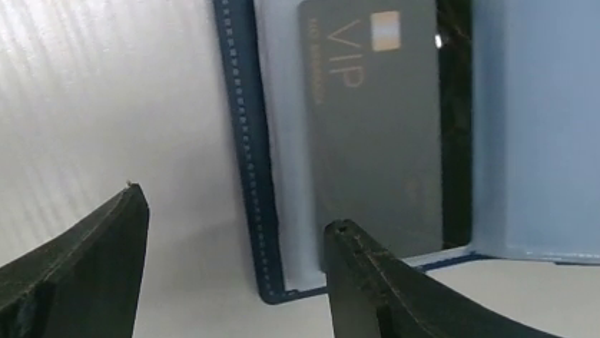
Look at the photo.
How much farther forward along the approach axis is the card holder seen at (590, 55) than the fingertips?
about 0.052 metres

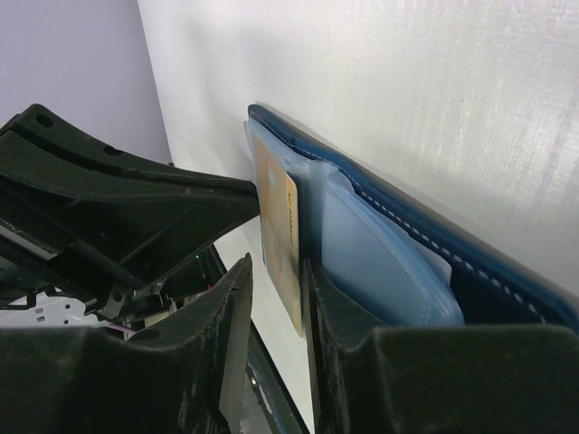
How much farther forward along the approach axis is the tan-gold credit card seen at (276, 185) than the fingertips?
about 0.024 metres

